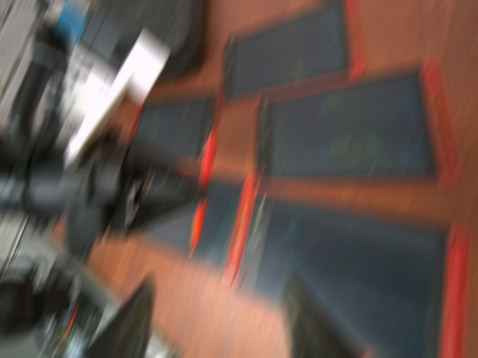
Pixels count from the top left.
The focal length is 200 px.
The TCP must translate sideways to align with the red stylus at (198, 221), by 2.7 cm to the left.
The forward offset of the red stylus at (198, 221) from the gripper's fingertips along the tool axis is 11.8 cm.
